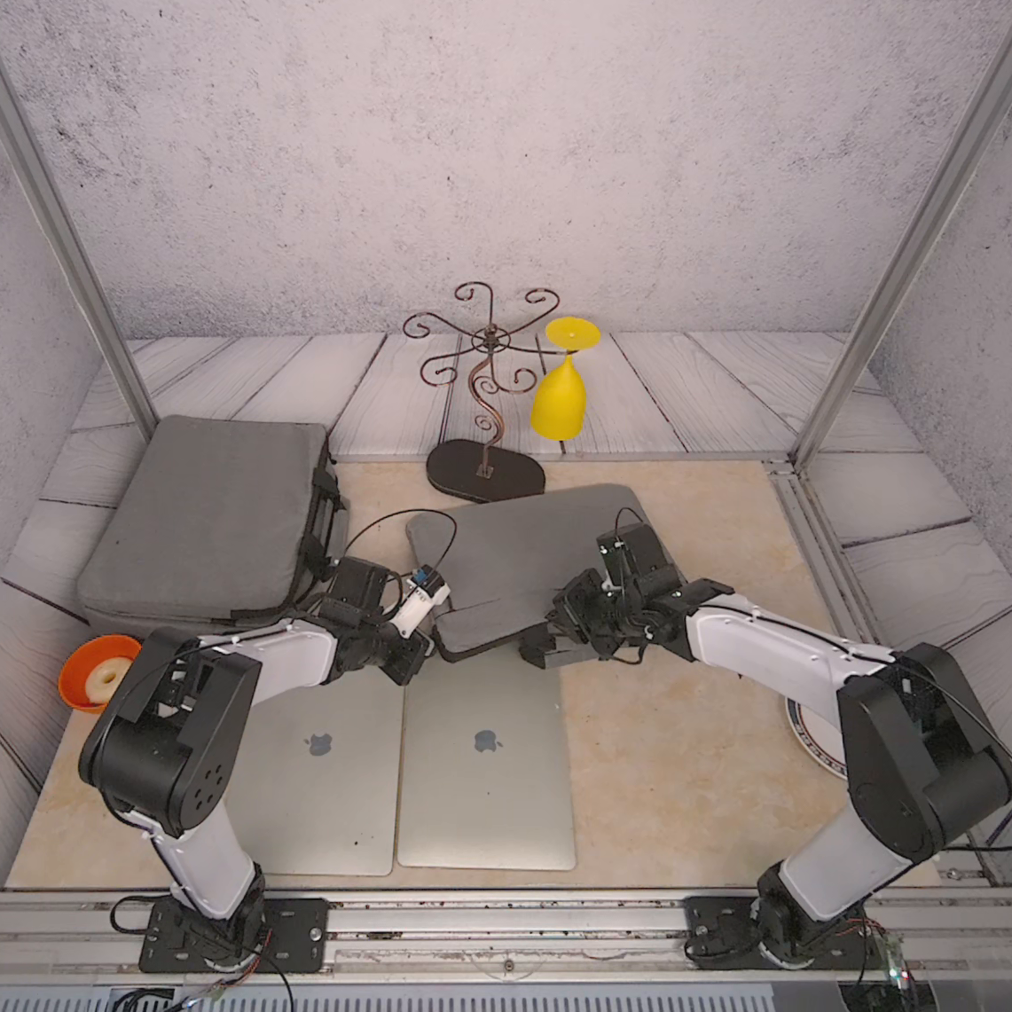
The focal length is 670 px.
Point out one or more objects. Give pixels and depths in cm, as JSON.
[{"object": "yellow plastic goblet", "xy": [558, 393], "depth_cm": 97.9}, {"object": "brown wire cup stand", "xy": [486, 468], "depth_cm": 118.0}]
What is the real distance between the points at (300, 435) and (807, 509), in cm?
90.7
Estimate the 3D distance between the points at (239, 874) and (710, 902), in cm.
52.6
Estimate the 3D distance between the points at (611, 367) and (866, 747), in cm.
77.9
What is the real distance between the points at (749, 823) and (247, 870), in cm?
59.4
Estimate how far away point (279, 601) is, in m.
0.95
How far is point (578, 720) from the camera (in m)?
0.92
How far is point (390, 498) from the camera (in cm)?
118.1
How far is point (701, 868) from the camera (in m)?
0.80
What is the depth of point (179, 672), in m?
0.54
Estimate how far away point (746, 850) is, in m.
0.81
